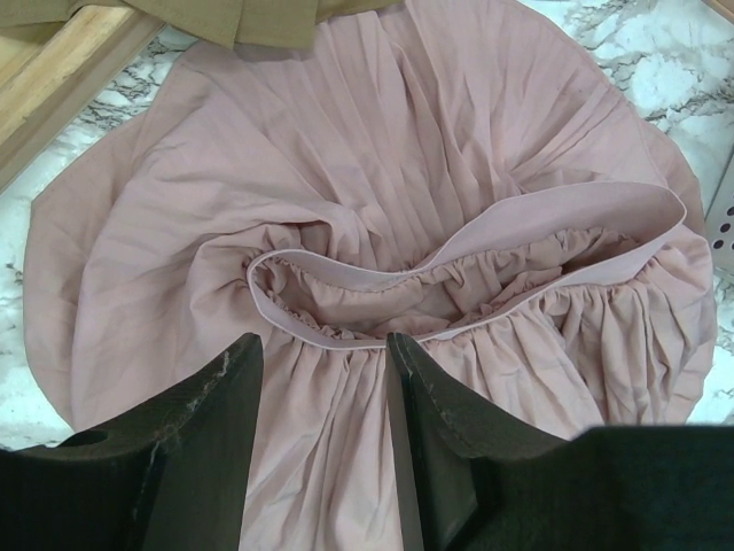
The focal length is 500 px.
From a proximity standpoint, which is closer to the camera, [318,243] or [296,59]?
[318,243]

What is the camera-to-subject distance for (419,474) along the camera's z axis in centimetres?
9.7

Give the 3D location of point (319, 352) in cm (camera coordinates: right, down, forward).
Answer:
(-2.6, 4.1, 26.4)

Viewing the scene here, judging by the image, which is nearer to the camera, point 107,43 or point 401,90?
point 107,43

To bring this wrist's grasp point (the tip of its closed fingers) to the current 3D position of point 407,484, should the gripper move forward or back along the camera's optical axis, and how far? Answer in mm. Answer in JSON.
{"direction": "back", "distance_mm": 36}

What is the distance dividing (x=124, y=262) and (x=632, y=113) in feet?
1.236

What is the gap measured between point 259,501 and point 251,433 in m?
0.180

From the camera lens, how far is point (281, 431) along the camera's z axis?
0.259 m

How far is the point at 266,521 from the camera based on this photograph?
30.6 centimetres

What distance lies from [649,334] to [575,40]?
8.78 inches

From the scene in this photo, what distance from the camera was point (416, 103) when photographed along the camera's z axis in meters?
0.328

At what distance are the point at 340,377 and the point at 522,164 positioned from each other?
202 mm

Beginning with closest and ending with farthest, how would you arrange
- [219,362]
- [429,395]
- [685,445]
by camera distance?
[685,445]
[429,395]
[219,362]

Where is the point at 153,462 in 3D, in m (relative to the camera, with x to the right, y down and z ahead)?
(-0.029, 0.025, 0.064)

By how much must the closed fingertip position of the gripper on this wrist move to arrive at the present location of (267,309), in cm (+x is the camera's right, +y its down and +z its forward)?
(-3.6, -0.4, 9.0)

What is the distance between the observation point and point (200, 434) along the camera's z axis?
0.280ft

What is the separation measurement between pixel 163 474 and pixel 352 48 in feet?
0.986

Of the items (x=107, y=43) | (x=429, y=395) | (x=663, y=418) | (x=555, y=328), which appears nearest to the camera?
(x=429, y=395)

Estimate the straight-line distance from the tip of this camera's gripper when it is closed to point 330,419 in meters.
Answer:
0.134

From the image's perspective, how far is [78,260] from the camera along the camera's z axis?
26.7cm

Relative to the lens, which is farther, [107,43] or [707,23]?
[707,23]

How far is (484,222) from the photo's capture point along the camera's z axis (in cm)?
27.4

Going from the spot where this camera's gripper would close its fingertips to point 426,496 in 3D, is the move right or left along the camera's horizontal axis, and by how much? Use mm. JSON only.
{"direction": "right", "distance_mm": 23}

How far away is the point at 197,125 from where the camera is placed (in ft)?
0.887

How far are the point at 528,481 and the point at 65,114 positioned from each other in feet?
0.964

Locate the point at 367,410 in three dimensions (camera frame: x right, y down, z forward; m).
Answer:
(0.000, 0.074, 0.272)

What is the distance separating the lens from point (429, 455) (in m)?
0.086
